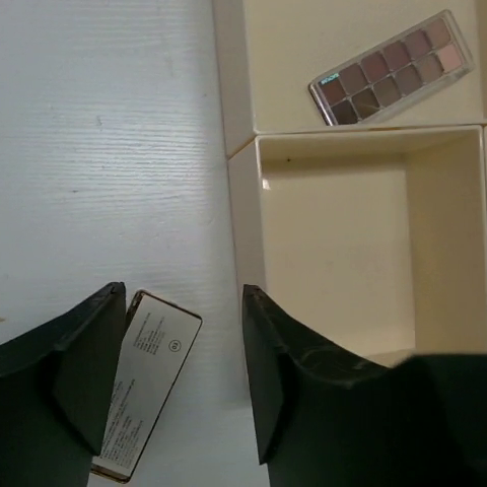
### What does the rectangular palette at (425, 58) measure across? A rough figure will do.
5 cm.

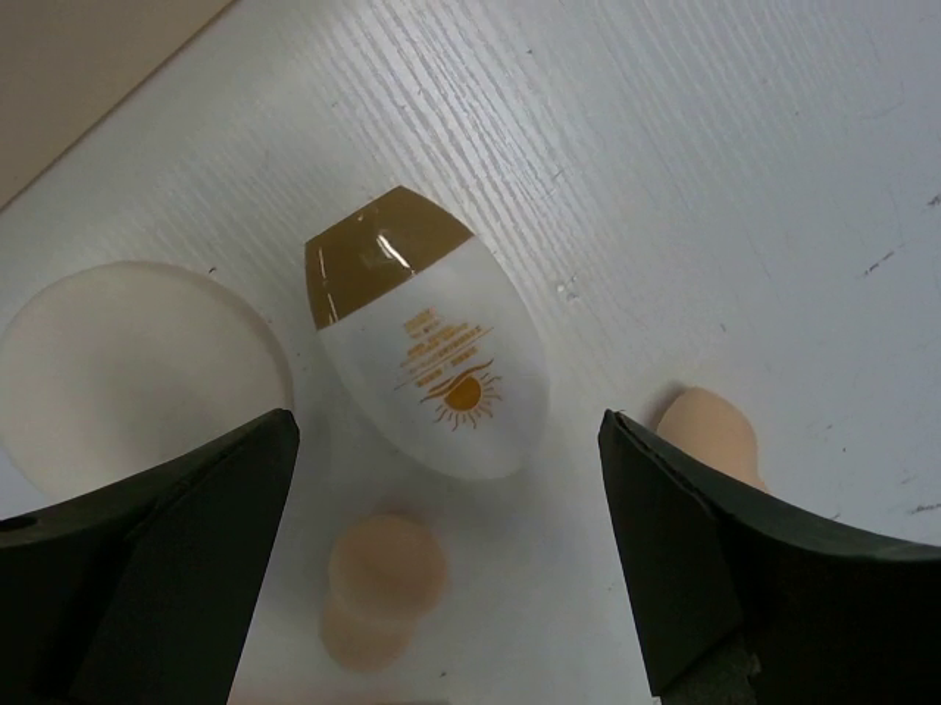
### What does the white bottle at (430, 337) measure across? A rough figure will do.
6 cm.

